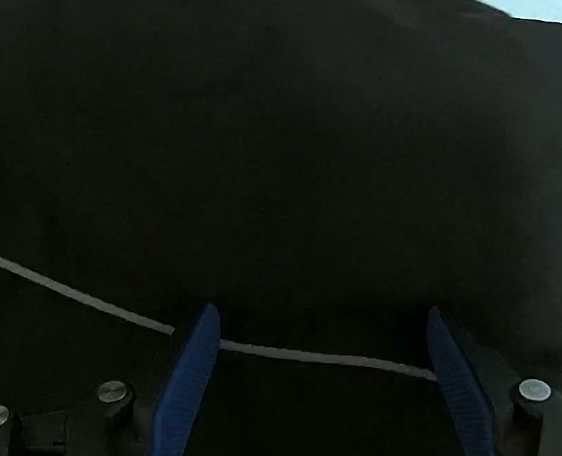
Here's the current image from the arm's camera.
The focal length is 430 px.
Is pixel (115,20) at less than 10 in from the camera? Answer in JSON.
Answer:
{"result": true}
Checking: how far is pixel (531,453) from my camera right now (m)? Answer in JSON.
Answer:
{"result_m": 0.059}
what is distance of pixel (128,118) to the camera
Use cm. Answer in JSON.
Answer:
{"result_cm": 13.6}
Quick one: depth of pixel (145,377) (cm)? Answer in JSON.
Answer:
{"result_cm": 8.6}
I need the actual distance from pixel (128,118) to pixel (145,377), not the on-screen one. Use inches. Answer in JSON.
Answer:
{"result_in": 3.4}
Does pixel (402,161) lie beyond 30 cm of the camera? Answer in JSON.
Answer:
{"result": false}
